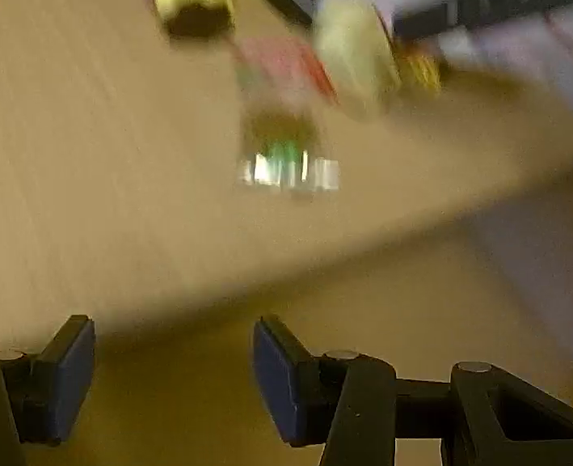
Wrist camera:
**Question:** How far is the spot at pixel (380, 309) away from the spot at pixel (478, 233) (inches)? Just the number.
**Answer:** 4.9

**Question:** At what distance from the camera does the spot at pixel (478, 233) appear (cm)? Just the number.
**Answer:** 46.9

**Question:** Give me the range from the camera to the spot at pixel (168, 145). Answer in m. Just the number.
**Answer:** 0.257

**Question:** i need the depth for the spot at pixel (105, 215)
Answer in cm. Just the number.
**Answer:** 22.2

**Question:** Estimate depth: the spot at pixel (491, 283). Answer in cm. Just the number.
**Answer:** 45.3

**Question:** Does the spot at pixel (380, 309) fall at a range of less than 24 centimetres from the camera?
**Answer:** No

